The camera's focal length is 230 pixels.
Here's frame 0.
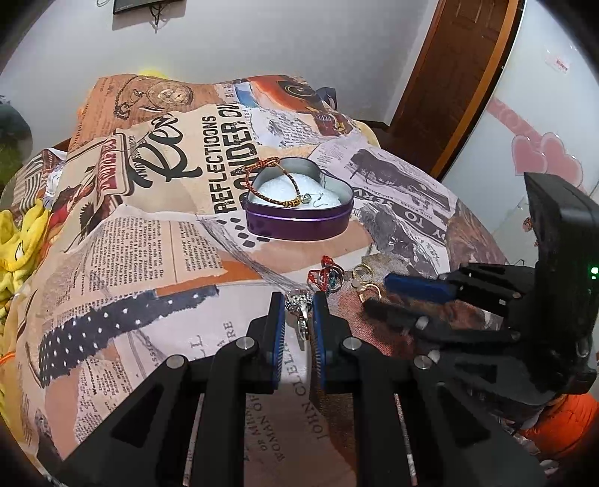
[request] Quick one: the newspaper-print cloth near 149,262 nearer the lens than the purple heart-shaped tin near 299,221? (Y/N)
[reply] Y
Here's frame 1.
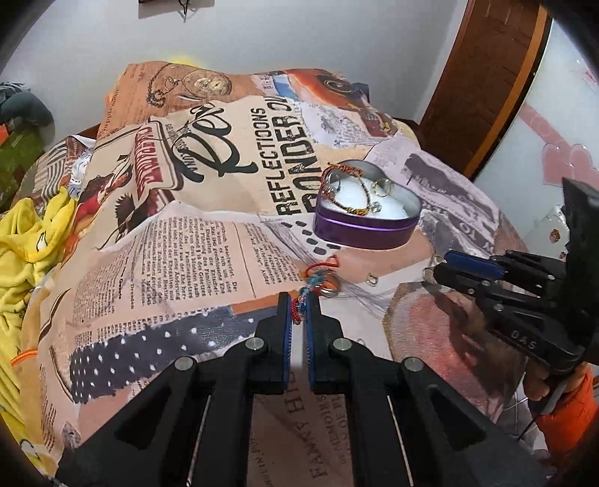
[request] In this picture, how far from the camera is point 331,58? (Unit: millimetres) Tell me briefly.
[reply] Roughly 1167 mm from the viewpoint.
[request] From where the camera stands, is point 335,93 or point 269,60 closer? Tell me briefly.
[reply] Pretty sure it's point 335,93.
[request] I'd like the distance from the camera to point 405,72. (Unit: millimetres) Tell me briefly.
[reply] Depth: 1380 mm.
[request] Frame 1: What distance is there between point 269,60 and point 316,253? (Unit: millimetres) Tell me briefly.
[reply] About 1423 mm, straight-line.
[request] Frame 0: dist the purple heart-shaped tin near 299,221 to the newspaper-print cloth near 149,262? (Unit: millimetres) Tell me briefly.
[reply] Roughly 124 mm.
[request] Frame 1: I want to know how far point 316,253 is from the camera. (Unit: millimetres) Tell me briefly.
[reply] Estimated at 190 mm.
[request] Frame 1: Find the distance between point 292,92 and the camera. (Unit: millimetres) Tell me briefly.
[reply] That's 574 mm.
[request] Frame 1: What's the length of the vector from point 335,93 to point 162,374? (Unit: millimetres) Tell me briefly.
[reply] I get 750 mm.
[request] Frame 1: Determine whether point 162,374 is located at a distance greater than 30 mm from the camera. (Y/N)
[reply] Y
